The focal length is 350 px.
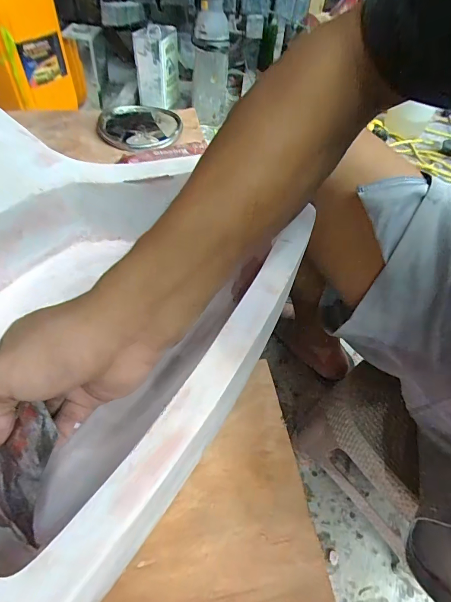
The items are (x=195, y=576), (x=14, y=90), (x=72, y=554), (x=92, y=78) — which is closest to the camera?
(x=72, y=554)

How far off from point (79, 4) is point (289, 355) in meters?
2.034

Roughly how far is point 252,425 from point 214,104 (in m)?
1.269

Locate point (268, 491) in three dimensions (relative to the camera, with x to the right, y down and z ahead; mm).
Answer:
(38, 167, 306)

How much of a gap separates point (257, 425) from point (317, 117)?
0.268 m

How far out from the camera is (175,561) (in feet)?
0.895

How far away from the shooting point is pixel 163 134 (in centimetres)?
64.5

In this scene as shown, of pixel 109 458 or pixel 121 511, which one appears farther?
pixel 109 458

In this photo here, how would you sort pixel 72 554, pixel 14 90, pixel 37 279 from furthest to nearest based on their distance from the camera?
pixel 14 90
pixel 37 279
pixel 72 554

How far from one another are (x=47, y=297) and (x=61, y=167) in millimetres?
133

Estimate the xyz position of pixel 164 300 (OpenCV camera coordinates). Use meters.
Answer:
(-0.037, 0.000, 0.212)

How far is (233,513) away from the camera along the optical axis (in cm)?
29.4

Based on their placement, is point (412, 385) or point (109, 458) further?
point (412, 385)

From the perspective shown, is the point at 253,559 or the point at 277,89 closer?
the point at 277,89

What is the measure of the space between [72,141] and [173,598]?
69.9 centimetres

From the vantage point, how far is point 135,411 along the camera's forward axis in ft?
0.950

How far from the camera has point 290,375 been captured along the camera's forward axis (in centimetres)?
66.5

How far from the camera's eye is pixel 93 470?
264 millimetres

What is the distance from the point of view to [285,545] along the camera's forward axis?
28.3cm

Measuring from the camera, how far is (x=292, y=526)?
0.960 ft

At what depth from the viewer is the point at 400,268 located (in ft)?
1.265

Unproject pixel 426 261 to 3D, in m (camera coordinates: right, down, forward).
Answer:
(0.218, -0.043, 0.378)

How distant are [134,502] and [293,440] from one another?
1.490 ft
